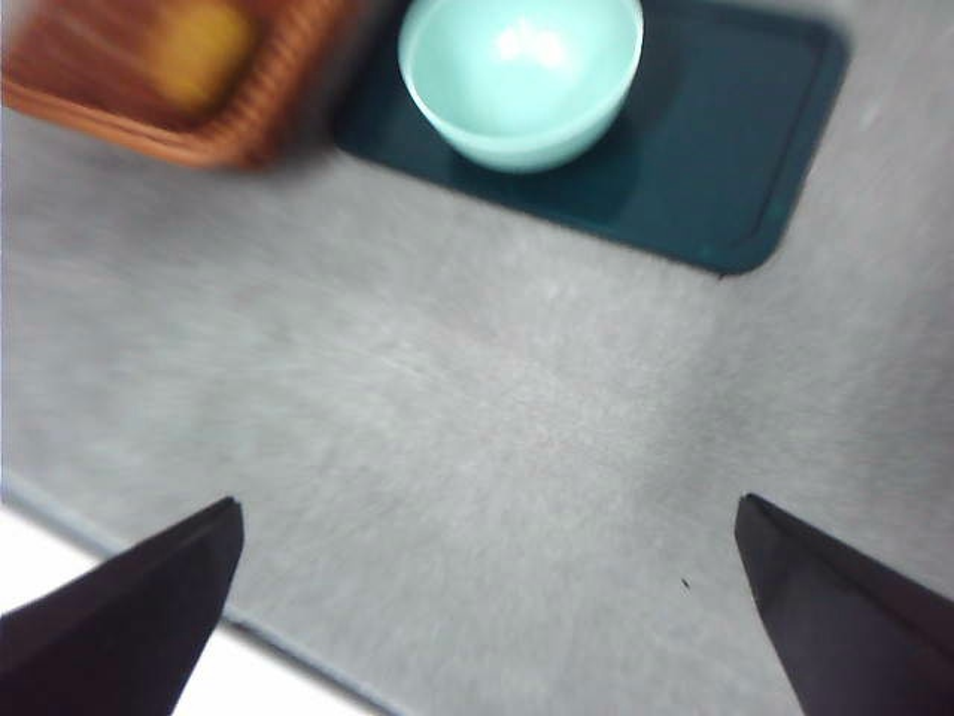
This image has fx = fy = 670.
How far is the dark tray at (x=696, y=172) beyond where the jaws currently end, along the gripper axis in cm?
26
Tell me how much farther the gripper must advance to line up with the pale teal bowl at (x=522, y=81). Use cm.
31
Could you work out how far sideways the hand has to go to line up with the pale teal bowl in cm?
right: 2
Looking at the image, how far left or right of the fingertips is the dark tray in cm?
right: 11
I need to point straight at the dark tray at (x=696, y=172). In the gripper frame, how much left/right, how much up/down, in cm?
right: 11, then up: 3
